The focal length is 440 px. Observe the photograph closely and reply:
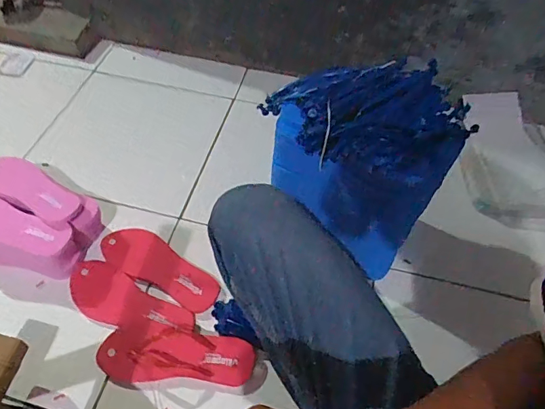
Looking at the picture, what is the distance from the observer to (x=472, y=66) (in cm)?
103.6

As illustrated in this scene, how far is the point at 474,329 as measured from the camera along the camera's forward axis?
785mm

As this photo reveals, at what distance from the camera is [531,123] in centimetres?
103.8

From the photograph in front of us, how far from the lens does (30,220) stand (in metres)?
0.744

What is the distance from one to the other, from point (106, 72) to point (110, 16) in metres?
0.169

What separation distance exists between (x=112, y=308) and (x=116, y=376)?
4.53 inches

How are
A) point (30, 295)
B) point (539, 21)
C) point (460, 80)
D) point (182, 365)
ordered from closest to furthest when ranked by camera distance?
point (182, 365) → point (30, 295) → point (539, 21) → point (460, 80)

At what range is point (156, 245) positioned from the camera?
0.824 metres

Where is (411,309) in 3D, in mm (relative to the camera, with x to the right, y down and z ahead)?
(243, 185, 792)

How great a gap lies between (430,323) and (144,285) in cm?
51.0

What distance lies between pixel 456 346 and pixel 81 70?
1.065 m

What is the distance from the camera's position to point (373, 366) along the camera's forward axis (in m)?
0.465

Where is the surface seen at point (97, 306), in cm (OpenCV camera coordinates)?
(-30.5, 17.8, 75.1)

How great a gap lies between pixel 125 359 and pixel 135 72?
0.728 m

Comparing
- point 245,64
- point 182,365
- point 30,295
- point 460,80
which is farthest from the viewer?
point 245,64

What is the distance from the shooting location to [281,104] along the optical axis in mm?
719

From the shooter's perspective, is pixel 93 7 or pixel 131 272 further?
pixel 93 7

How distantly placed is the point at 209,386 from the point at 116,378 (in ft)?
0.485

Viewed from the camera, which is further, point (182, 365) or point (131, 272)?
point (131, 272)

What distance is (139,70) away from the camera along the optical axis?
111.4 cm

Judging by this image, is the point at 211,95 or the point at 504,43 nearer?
the point at 504,43

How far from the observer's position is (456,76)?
3.454 ft

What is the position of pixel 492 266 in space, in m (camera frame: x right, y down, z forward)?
(0.417, 0.119, 0.867)
